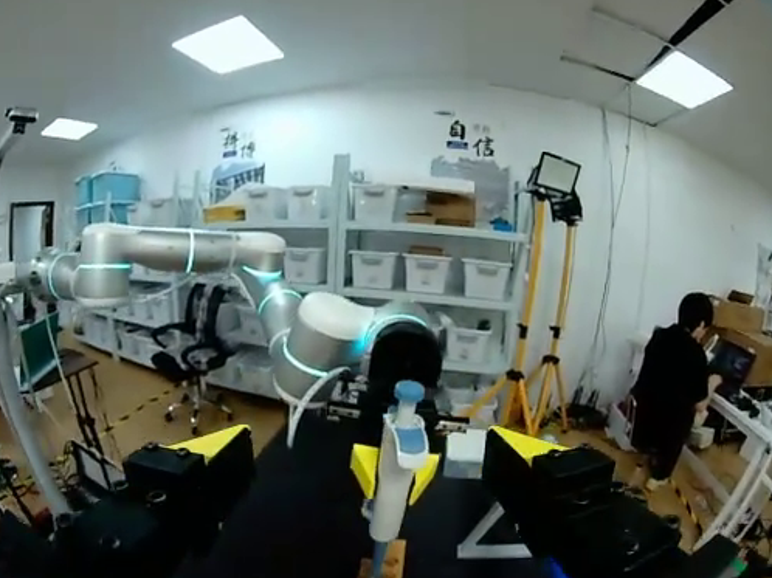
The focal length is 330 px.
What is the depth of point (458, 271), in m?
2.06
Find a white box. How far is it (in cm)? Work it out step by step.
Position in the image: (372, 267)
Edge pixels: (352, 270), (394, 270)
Span in the image = 394 - 352 = 42 px
True span: about 25.4 cm
Depth = focal length * true span / span in the image = 330 * 25.4 / 42 = 199.6 cm
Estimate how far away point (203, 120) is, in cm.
252.8
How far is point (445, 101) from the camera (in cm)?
209.6
